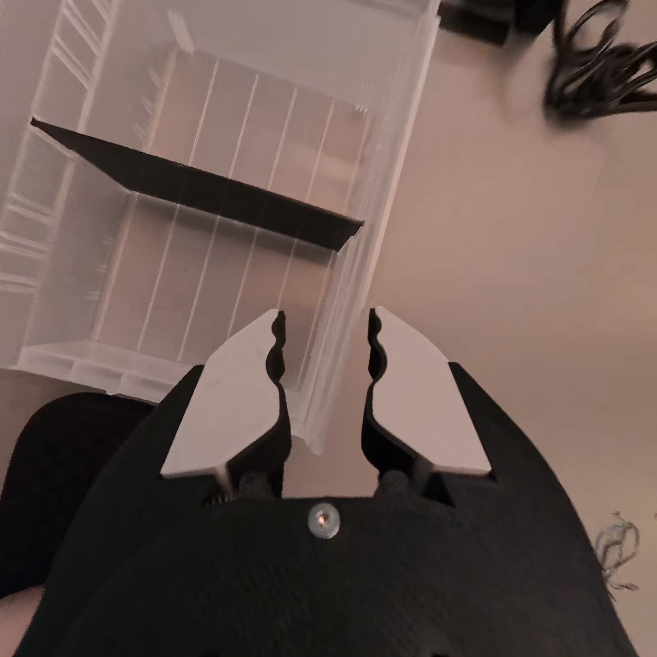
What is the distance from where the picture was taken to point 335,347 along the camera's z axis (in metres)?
0.165

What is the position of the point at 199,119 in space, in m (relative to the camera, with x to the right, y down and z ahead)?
(-0.110, -0.179, 0.236)

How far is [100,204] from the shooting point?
0.677 ft

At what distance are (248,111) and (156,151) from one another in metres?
0.086

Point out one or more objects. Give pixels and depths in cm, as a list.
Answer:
- worktop [498, 248]: 26.2 cm
- flat black panel [213, 191]: 18.8 cm

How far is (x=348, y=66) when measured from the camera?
0.223 metres

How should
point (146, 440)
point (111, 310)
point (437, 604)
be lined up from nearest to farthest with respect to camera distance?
point (437, 604)
point (146, 440)
point (111, 310)

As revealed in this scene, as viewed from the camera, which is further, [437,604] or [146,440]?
[146,440]

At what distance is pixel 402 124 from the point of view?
15.1cm

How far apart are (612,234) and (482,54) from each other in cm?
21.4

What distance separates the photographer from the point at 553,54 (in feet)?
0.862

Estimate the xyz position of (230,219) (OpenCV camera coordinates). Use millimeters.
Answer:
(-85, -95, 239)

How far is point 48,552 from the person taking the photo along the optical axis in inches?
8.42

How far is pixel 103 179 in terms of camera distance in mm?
204

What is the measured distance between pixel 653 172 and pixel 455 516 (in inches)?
17.06

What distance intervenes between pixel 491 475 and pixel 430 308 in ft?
0.692

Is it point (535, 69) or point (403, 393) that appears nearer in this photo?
point (403, 393)

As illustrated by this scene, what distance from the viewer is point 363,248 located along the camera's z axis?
0.531 feet
